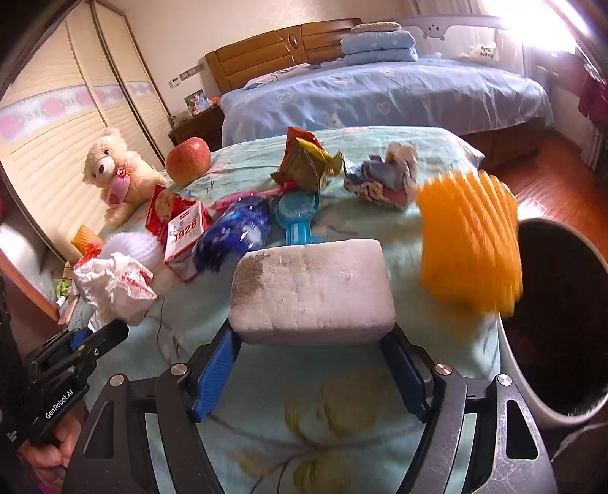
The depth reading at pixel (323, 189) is 9.1 inches.
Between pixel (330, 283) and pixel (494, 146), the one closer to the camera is pixel (330, 283).
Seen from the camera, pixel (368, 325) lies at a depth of 3.6 inches.
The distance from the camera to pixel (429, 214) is 4.1 inches.
